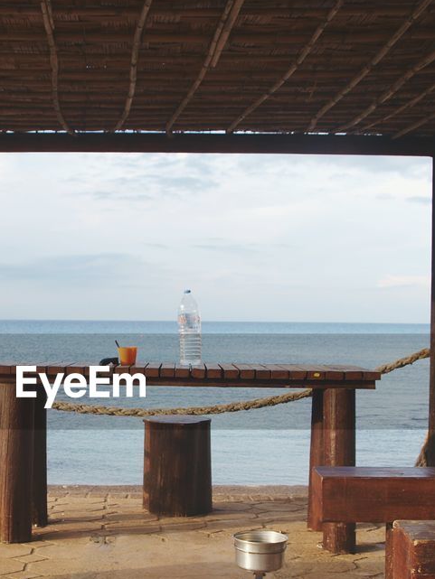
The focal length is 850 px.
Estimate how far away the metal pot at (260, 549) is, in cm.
356.4
